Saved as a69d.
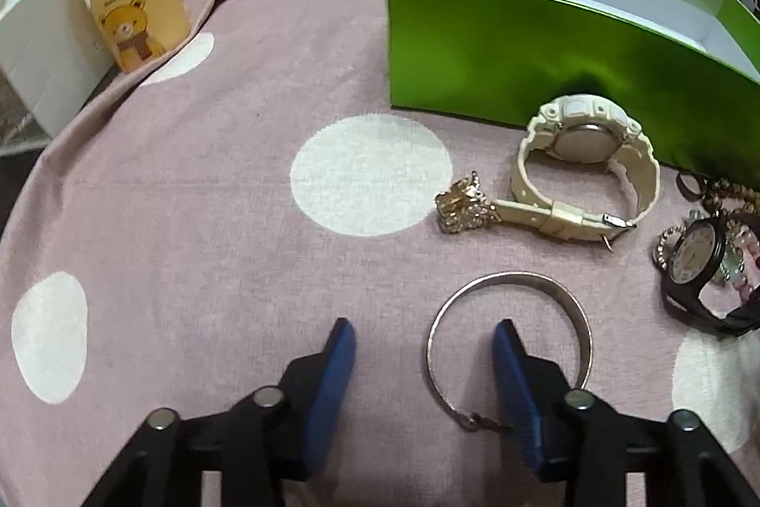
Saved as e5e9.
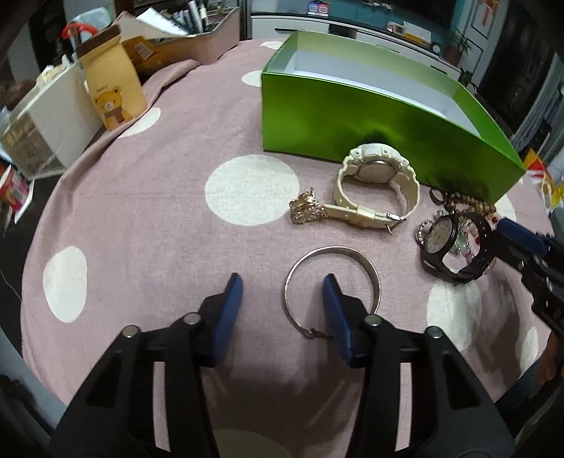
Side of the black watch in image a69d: right.
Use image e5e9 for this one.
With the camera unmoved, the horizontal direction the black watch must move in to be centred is left.
